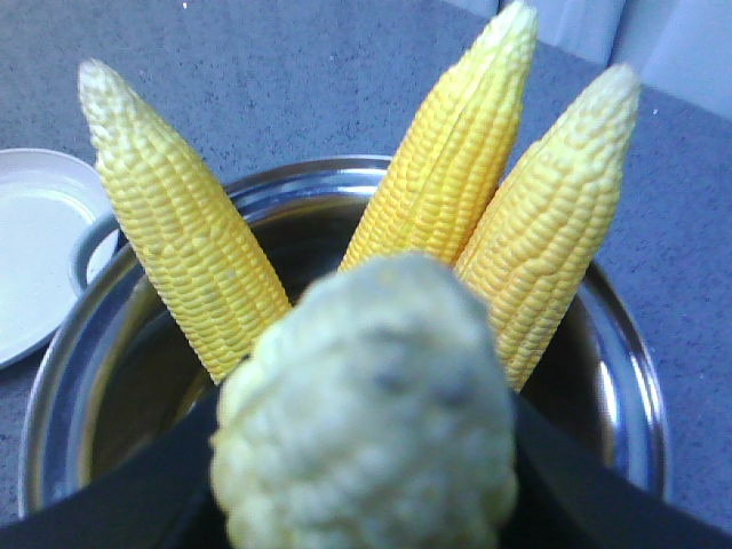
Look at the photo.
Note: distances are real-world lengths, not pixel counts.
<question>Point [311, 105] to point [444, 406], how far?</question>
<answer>approx. 47.4 cm</answer>
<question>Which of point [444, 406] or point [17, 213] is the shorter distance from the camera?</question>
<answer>point [444, 406]</answer>
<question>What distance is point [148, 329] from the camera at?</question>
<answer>approx. 26.2 cm</answer>
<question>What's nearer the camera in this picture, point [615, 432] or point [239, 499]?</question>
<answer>point [239, 499]</answer>
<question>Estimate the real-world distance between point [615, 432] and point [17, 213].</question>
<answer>approx. 44.0 cm</answer>
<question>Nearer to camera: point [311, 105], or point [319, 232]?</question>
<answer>point [319, 232]</answer>
